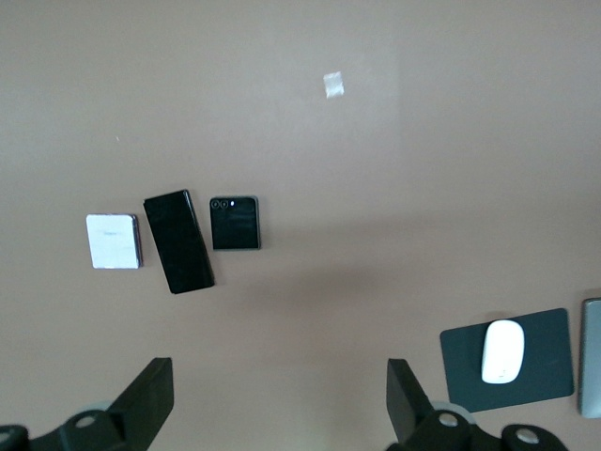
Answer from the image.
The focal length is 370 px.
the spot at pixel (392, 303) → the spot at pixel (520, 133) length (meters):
0.315
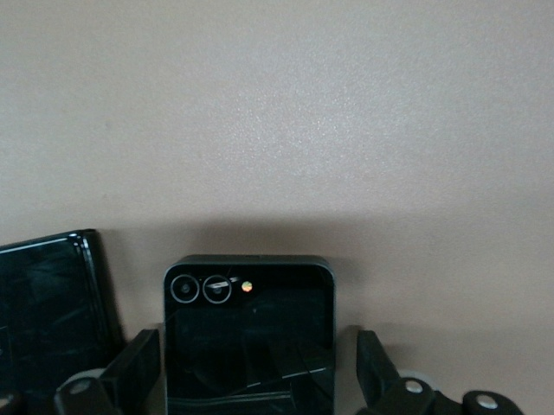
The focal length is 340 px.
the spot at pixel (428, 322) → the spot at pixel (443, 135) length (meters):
0.083
